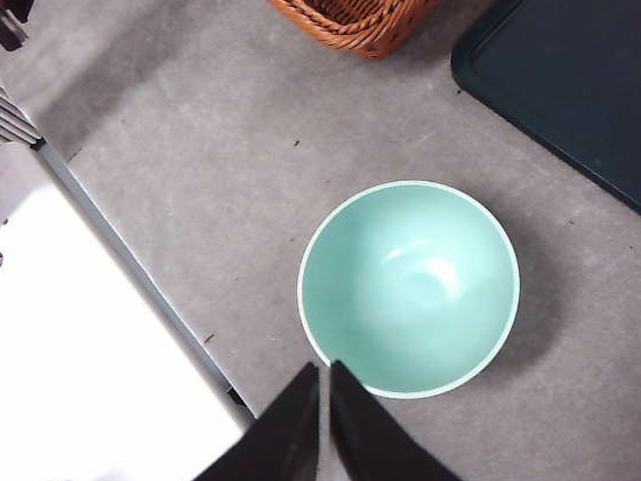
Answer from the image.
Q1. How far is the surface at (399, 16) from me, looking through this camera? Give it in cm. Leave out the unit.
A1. 33.2

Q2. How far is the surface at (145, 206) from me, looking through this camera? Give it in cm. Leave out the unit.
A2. 42.6

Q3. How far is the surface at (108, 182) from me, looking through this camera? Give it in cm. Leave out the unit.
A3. 44.6

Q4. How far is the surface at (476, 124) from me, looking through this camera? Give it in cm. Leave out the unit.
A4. 35.7

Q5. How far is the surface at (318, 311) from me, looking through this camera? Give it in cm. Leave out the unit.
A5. 29.8

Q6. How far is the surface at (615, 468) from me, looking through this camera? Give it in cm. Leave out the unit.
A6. 27.1

